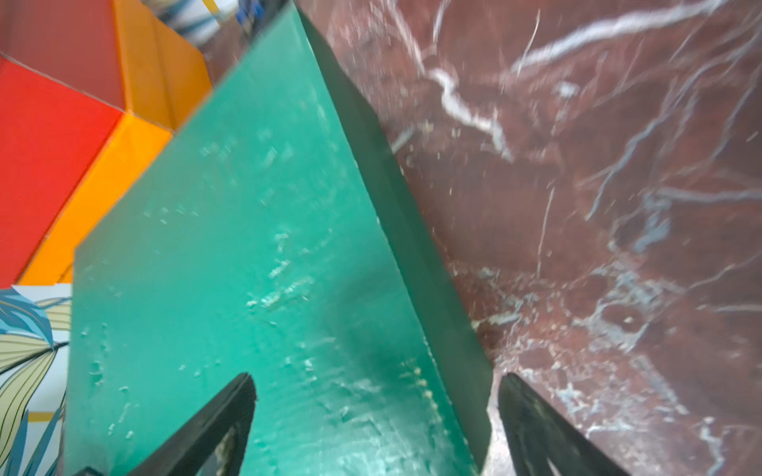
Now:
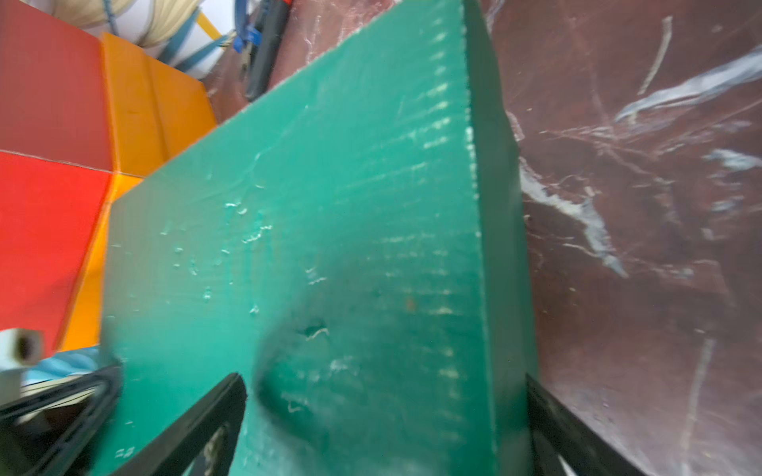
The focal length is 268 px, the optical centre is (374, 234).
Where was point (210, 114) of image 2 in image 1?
[206, 77]
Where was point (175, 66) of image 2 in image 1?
[176, 30]
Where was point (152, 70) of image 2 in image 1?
[157, 28]
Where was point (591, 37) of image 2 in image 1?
[499, 22]
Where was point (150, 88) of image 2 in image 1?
[155, 41]
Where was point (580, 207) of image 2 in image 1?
[490, 120]
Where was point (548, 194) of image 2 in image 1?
[472, 114]
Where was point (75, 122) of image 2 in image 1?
[95, 49]
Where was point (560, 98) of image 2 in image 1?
[481, 58]
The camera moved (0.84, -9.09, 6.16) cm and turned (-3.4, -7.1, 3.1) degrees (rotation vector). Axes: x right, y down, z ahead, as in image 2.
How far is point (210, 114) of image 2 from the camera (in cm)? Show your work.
Same point in image 1: (206, 77)
Lens distortion: small, but non-square pixels can throw off triangulation
Depth ≈ 40.3 cm
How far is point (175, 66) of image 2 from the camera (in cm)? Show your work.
Same point in image 1: (176, 30)
Lens distortion: small, but non-square pixels can throw off triangulation
Depth ≈ 45.3 cm
